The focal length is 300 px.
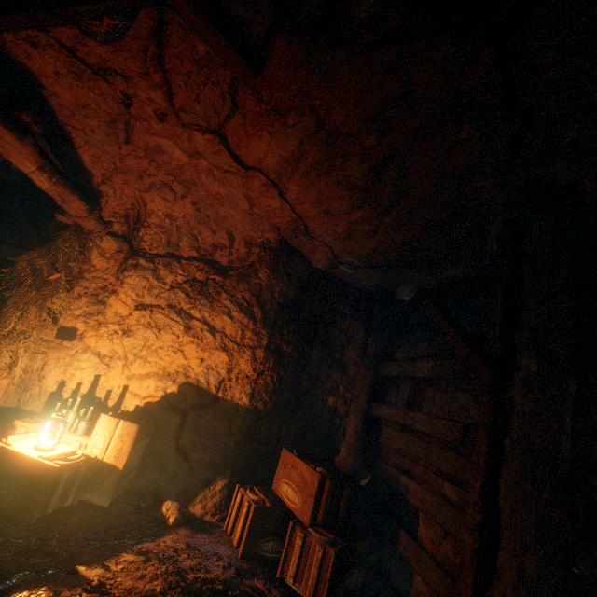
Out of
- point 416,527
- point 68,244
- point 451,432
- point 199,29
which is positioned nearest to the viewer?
point 199,29

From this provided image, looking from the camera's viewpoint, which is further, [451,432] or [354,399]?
[354,399]

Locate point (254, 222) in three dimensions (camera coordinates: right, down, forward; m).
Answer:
(-0.74, -1.28, 5.01)

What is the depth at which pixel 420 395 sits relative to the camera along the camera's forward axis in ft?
15.4

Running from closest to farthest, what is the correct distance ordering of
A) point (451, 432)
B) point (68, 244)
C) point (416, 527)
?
point (451, 432) < point (416, 527) < point (68, 244)

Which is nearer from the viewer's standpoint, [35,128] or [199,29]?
[199,29]

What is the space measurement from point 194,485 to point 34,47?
561 cm

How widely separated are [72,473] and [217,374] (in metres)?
2.25

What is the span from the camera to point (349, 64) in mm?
2176

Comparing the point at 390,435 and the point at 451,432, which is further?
the point at 390,435

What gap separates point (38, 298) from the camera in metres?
4.42

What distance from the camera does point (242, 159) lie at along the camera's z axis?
3.36 m

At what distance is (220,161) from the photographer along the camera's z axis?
11.7ft

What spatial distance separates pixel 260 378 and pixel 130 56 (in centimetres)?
452

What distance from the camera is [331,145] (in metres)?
2.87

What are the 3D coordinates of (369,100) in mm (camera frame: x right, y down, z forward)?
(559, -1554, 2340)

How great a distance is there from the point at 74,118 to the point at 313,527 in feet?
19.5

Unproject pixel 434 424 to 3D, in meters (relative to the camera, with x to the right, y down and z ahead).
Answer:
(1.61, 1.50, 3.54)

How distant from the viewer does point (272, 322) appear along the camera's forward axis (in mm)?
5617

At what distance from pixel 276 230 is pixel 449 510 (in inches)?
169

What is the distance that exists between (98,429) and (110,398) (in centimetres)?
112

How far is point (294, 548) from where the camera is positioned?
3551 millimetres

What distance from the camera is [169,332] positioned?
17.5 feet
